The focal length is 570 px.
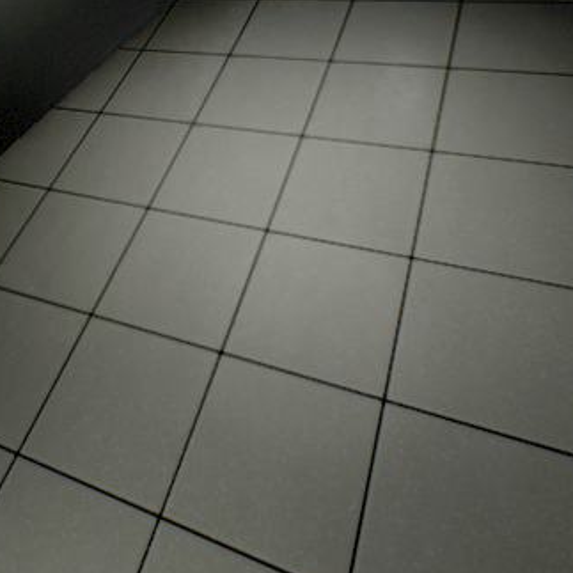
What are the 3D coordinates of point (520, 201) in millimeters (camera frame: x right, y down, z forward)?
(772, -310, 2108)

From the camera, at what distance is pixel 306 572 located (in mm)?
1577

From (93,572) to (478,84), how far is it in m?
2.22

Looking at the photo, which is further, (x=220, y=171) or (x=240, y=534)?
(x=220, y=171)

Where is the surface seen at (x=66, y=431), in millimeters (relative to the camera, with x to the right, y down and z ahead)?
(-698, 451, 1775)

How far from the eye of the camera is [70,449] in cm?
175

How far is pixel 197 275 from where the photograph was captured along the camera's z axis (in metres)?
2.04

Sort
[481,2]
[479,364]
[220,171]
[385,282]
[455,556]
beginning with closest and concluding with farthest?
[455,556]
[479,364]
[385,282]
[220,171]
[481,2]

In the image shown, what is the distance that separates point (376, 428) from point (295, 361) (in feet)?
0.96

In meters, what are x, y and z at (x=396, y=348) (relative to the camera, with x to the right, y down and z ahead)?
(0.31, 0.17, 1.86)

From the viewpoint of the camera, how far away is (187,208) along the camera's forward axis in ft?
7.23

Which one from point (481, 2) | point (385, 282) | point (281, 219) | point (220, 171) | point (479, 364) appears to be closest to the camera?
point (479, 364)

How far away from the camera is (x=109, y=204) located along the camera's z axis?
2245 mm

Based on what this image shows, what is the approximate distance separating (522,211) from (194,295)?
114cm

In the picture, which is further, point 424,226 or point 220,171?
point 220,171

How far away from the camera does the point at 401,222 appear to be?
2097 mm

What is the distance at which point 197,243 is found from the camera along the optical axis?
2.11 metres

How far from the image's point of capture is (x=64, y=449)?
1748 millimetres

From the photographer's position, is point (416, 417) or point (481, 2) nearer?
point (416, 417)

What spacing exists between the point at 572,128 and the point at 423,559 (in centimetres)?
158

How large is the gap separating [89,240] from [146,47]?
4.19ft

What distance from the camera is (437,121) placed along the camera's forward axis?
7.66 feet

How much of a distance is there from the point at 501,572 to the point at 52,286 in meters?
1.58
